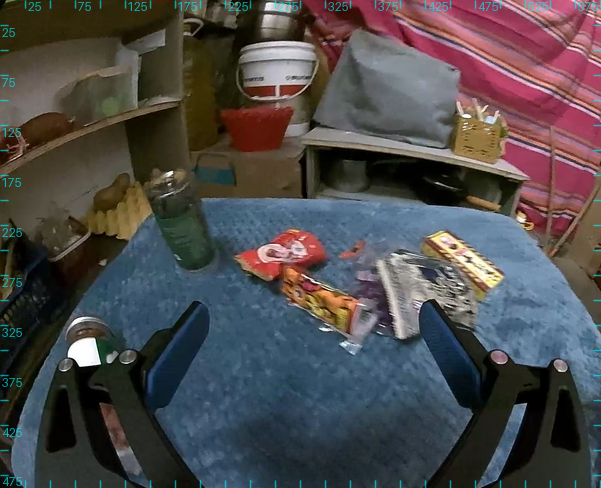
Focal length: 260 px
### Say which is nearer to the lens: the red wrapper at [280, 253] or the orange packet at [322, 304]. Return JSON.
{"value": "orange packet"}

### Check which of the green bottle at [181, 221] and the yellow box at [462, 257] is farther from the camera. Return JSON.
{"value": "yellow box"}

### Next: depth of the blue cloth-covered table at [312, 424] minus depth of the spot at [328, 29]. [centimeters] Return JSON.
{"value_cm": -64.6}

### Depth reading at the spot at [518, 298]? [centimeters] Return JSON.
{"value_cm": 24.4}

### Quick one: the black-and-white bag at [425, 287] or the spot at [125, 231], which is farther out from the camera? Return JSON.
{"value": "spot at [125, 231]"}

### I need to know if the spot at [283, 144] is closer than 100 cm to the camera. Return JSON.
{"value": true}

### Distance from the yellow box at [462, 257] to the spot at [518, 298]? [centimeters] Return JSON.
{"value_cm": 10.3}

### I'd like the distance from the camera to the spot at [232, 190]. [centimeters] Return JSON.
{"value_cm": 72.7}

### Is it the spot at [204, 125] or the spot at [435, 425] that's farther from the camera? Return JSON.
{"value": "spot at [204, 125]"}

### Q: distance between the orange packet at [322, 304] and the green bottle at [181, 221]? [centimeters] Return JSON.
{"value_cm": 16.6}

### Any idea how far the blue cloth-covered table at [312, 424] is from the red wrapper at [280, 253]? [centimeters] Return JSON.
{"value_cm": 20.1}

